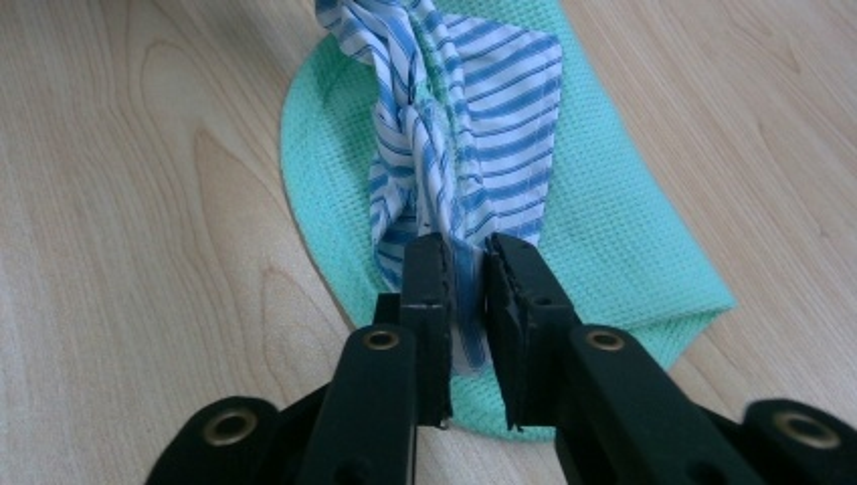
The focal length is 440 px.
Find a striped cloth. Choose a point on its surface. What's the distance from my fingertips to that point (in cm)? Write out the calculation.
Where the fingertips would meet: pixel (462, 267), depth: about 11.2 cm
Striped cloth: pixel (461, 93), depth: about 12.1 cm
Ahead = object depth - fingertip depth = 12.1 - 11.2 = 0.9 cm
Right of the fingertips: about 0.1 cm
Down from the fingertips: about -4.7 cm
Distance = sqrt(ahead^2 + right^2 + down^2) = sqrt(0.9^2 + 0.1^2 + (-4.7)^2) = 4.8 cm
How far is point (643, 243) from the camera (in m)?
0.152
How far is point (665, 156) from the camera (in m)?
0.189
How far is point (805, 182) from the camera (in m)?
0.200
